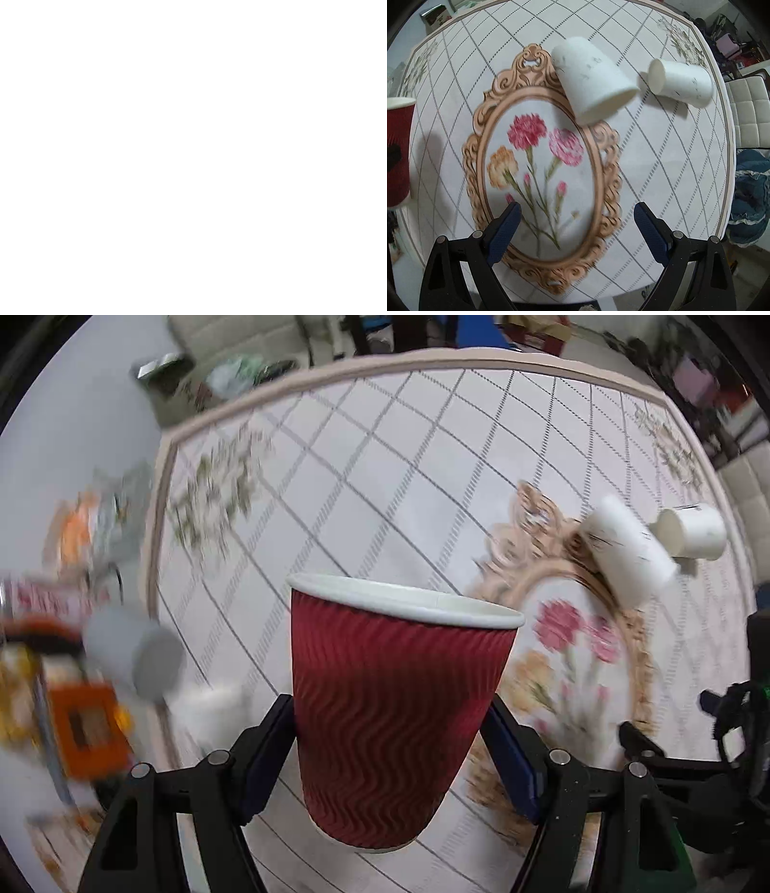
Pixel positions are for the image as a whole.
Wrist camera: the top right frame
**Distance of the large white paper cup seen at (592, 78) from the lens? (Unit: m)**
around 0.112m

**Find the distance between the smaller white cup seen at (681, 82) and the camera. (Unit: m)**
around 0.134m

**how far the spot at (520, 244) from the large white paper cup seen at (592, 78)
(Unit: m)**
around 0.228m

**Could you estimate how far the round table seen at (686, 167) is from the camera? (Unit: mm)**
around 201mm

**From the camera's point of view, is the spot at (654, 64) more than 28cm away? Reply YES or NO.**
NO

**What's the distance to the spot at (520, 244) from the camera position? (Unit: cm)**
around 18.2cm

